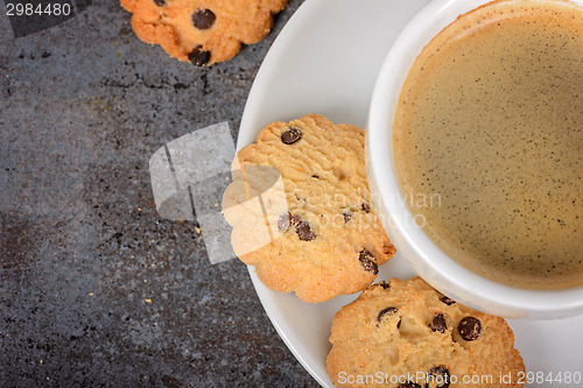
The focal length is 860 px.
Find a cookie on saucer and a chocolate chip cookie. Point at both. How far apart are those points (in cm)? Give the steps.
Cookie on saucer: at (316, 210), depth ≈ 25.1 cm
Chocolate chip cookie: at (420, 340), depth ≈ 24.9 cm
Gap in the image plane ≈ 4.8 cm
Depth gap = 25.1 − 24.9 = 0.2 cm
Distance = √(gap in the image plane² + depth gap²) = √(4.8² + 0.2²) = 4.8 cm
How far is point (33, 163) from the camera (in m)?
0.311
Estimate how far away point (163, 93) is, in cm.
30.8
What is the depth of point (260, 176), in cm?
25.1
